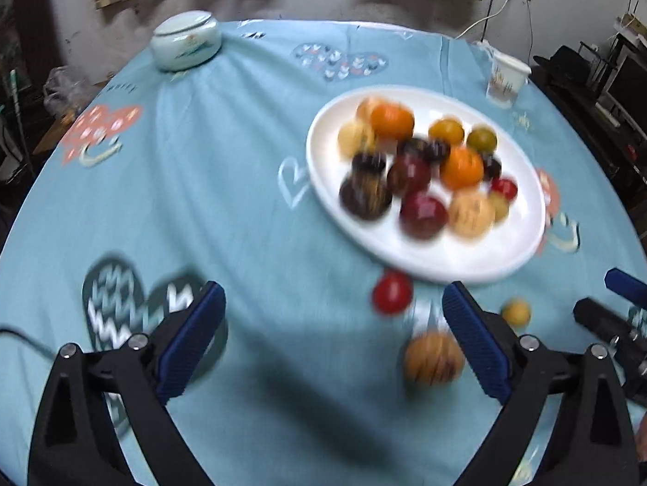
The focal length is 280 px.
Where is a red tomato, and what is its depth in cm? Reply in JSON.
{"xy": [393, 292], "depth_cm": 18.5}
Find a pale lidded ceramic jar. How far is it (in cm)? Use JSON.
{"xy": [186, 41], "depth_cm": 37.1}
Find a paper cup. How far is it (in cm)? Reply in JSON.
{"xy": [506, 80], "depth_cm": 36.9}
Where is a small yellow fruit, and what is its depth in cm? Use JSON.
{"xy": [516, 313], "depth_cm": 18.2}
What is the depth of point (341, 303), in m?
0.202
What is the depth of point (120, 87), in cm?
36.6
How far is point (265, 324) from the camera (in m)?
0.187
